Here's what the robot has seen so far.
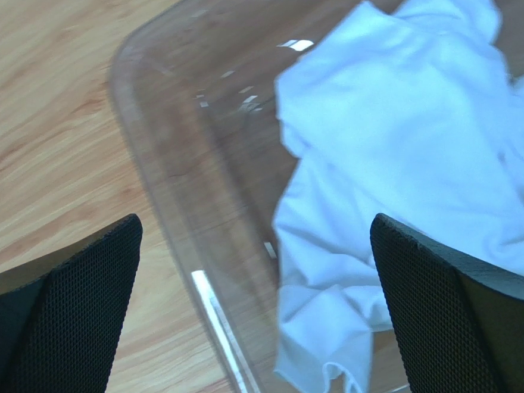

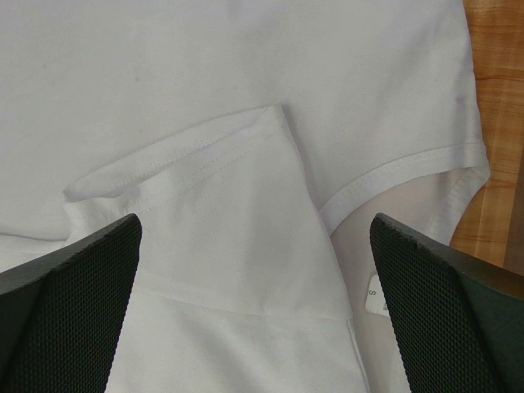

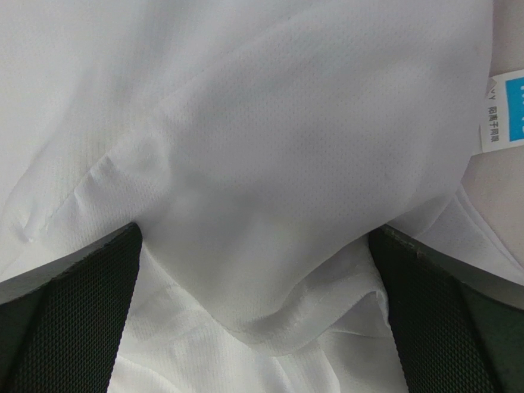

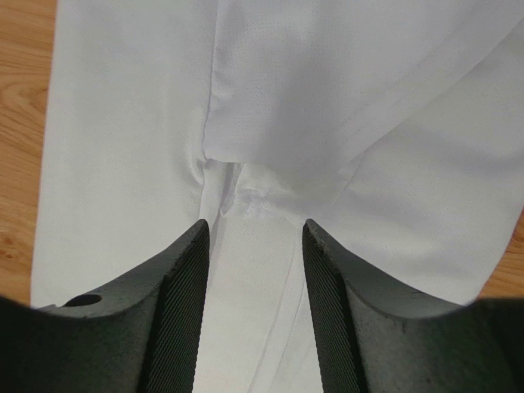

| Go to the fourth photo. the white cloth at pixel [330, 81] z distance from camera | 7.1 inches |
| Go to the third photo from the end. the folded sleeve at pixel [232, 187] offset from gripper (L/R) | left 0.7 inches |
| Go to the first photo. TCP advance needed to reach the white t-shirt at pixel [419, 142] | 4.5 inches |
